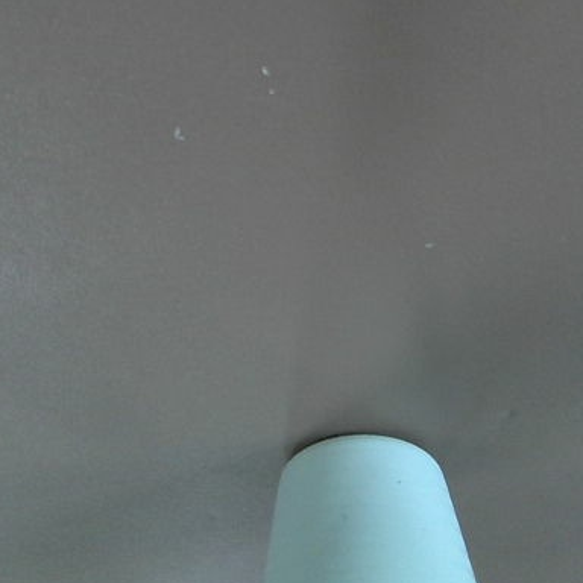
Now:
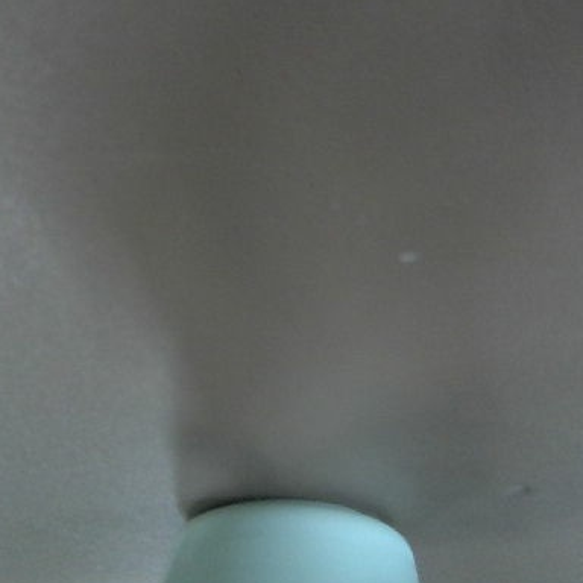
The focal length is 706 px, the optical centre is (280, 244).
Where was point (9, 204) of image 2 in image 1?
[236, 223]
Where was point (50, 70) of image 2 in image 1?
[274, 157]
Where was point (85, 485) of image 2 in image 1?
[224, 430]
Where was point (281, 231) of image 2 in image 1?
[368, 231]
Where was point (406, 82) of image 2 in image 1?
[426, 156]
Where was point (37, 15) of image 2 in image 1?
[274, 135]
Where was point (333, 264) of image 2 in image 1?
[392, 249]
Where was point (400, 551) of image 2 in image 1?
[433, 467]
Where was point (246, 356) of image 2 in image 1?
[342, 312]
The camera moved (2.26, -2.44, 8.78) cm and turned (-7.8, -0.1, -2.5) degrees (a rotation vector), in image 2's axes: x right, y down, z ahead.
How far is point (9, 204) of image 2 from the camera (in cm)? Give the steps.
Match in image 1: (236, 223)
Lens distortion: small
Without the rotation = (236, 223) rotated by (7.8, 0.1, 2.5) degrees = (240, 124)
Parallax in x = 240 - 9 = 231 px
Pixels from centre = 240 - 280 = -40 px
Depth = (focal length * move right - pixels from centre * move ahead) / parallax = (706 * 2.26 - (-40) * 8.78) / 231 = (1595.56 - (-351.2)) / 231 = 1946.76 / 231 = 8.4 cm
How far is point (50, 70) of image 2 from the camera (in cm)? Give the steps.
Match in image 1: (274, 157)
Lens distortion: small
Without the rotation = (274, 157) rotated by (7.8, 0.1, 2.5) degrees = (281, 57)
Parallax in x = 281 - 50 = 231 px
Pixels from centre = 281 - 280 = 1 px
Depth = (focal length * move right - pixels from centre * move ahead) / parallax = (706 * 2.26 - 1 * 8.78) / 231 = (1595.56 - 8.78) / 231 = 1586.78 / 231 = 6.9 cm
